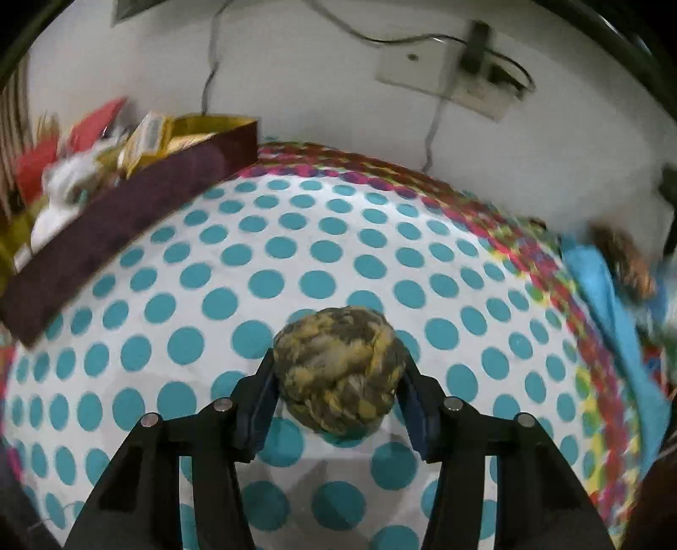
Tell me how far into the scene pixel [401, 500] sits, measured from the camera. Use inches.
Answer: About 4 inches from the camera.
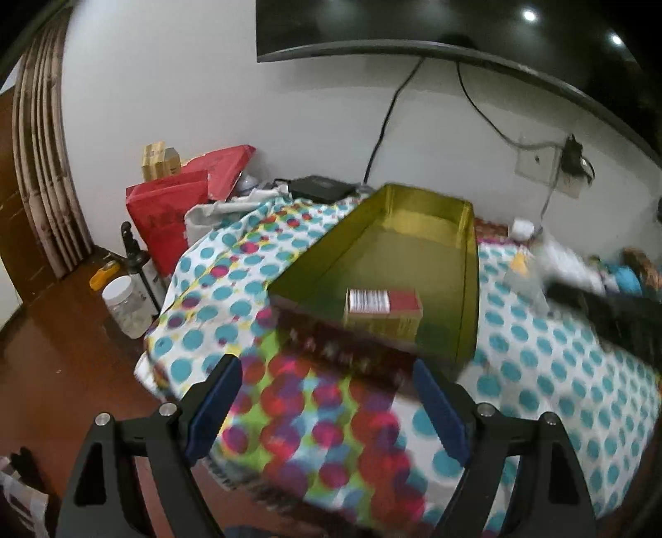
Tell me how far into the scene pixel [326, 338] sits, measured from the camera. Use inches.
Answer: About 7 inches from the camera.
